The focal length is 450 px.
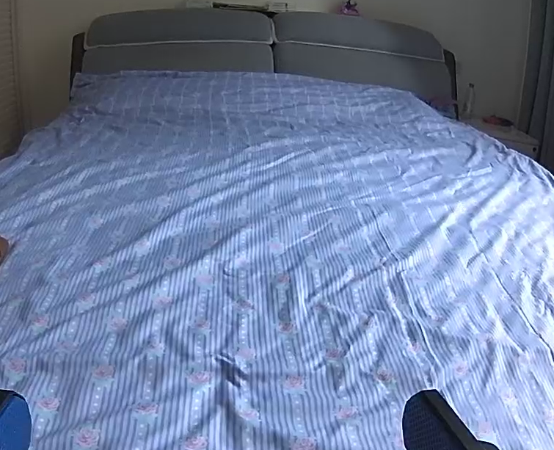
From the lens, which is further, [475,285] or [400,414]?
[475,285]

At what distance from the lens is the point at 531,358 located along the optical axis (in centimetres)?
50.9

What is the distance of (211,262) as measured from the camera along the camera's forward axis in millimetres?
618

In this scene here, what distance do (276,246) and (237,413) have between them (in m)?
0.31

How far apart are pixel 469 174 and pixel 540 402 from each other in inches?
31.30

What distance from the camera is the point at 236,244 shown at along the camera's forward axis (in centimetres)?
66.6

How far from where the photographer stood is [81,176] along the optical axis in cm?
89.4

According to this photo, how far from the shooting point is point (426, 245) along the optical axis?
0.72 metres

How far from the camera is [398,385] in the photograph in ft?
1.52

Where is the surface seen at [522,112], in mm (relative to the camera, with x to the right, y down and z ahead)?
(1504, -701, 2402)

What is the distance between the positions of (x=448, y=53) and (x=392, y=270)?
76.94 inches

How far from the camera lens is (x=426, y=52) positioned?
6.886ft

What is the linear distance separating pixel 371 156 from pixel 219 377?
0.82 meters

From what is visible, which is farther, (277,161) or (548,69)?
(548,69)

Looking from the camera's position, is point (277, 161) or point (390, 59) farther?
point (390, 59)

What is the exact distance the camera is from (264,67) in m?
1.98

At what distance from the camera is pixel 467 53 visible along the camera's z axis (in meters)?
2.34

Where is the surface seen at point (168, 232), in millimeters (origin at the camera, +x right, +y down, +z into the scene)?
(-171, 11, 697)

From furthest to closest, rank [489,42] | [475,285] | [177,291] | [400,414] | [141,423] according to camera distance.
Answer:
[489,42], [475,285], [177,291], [400,414], [141,423]

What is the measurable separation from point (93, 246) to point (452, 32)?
238.4cm

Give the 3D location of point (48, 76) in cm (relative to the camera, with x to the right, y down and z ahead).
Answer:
(-122.5, -84.8, 215.9)

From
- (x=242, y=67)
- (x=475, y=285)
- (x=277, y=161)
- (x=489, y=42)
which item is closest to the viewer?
(x=475, y=285)

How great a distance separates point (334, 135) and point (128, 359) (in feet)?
3.32
